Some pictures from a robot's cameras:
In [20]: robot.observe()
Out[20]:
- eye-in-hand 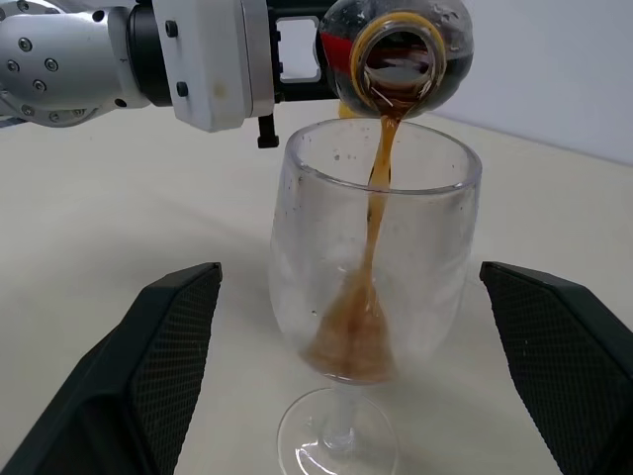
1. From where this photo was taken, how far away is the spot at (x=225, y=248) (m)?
Approximately 0.369 metres.
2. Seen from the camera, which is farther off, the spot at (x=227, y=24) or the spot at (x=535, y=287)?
The spot at (x=227, y=24).
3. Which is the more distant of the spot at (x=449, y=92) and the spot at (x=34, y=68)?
The spot at (x=34, y=68).
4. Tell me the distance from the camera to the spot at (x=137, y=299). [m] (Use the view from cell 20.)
Approximately 0.074 metres.
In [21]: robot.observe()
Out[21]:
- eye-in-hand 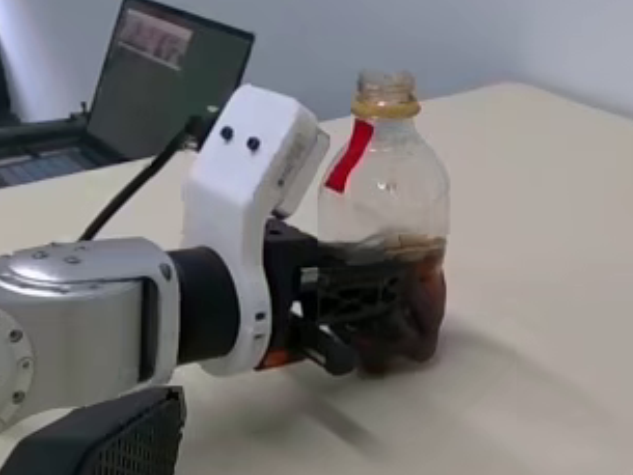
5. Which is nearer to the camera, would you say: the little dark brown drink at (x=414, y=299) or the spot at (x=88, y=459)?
The spot at (x=88, y=459).
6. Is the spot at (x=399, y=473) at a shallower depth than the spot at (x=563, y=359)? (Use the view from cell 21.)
Yes.
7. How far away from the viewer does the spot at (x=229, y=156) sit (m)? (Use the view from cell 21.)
Approximately 0.333 metres.
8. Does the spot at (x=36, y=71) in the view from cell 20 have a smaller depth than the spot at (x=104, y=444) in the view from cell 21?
No.
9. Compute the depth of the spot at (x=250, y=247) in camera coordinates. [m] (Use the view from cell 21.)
Approximately 0.334 metres.
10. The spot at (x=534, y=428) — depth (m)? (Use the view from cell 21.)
Approximately 0.378 metres.
